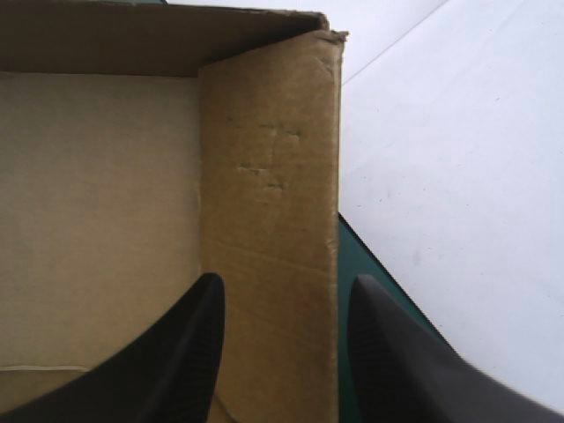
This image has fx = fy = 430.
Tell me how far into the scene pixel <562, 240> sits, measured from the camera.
About 11.3 in.
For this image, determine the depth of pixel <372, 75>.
11.3 in from the camera.
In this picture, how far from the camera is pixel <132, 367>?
Pixel <132, 367> sits about 2.9 in away.
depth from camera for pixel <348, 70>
11.2 in from the camera.
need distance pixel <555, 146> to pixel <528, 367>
Looks like 5.7 in.
